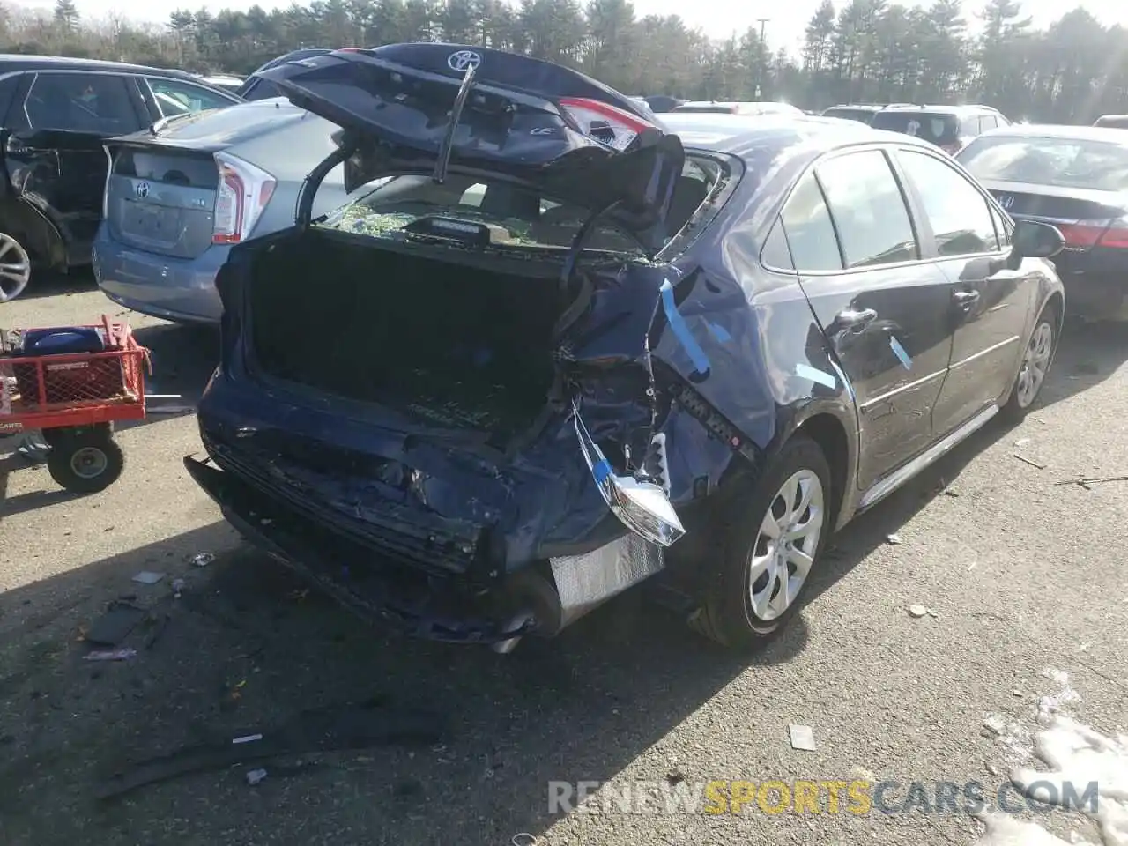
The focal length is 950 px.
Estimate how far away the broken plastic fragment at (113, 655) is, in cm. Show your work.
Endpoints: (84, 657), (136, 653)
Actual size ≈ 17.3 cm
Size in the image = sqrt((136 - 84)^2 + (657 - 653)^2) = 52 px
Distance = focal length * actual size / size in the image = 950 * 17.3 / 52 = 316.1 cm
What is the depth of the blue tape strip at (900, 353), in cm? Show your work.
Endpoints: (889, 337), (911, 368)
Actual size ≈ 14.6 cm
Size in the image = sqrt((911 - 889)^2 + (368 - 337)^2) = 38 px
Distance = focal length * actual size / size in the image = 950 * 14.6 / 38 = 365.0 cm
